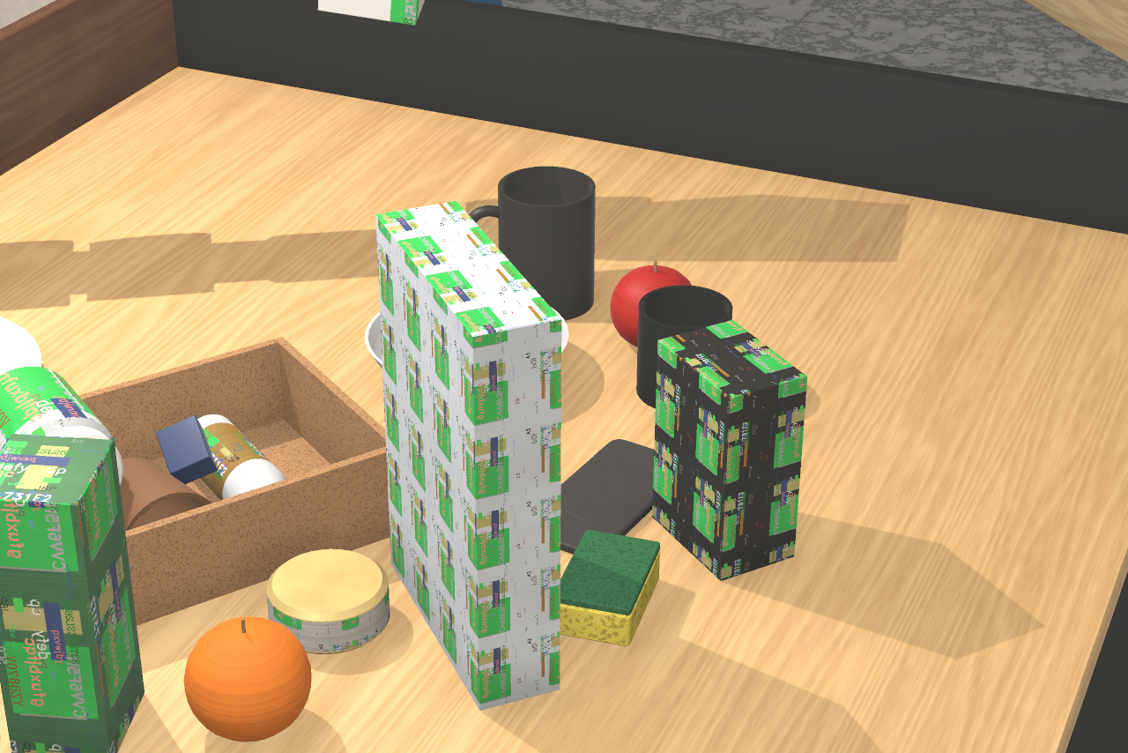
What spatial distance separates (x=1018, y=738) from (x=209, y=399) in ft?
2.246

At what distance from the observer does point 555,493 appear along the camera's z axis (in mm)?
1319

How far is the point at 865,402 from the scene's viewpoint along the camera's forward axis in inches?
68.25

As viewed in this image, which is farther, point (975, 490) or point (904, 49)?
point (904, 49)

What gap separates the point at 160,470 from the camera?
151.0cm

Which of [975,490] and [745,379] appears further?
[975,490]

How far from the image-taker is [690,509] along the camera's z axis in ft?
4.997

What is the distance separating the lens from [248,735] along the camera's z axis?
1.324 meters

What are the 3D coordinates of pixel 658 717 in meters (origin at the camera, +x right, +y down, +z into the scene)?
(0.063, 0.226, 1.375)

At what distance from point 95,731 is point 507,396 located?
342 mm

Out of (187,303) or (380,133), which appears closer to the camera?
(187,303)

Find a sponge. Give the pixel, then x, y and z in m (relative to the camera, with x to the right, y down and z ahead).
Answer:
(608, 586), at (0.031, 0.147, 1.446)

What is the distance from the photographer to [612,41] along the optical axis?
2145mm

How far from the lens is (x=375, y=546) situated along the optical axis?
154.7 centimetres

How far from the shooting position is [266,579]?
1.508 metres

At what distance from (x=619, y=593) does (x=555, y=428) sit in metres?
0.191

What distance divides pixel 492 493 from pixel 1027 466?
54.1 centimetres

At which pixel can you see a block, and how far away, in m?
(186, 451), 1.532 m

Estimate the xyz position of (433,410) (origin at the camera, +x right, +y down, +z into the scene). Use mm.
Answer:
(-85, 22, 1346)
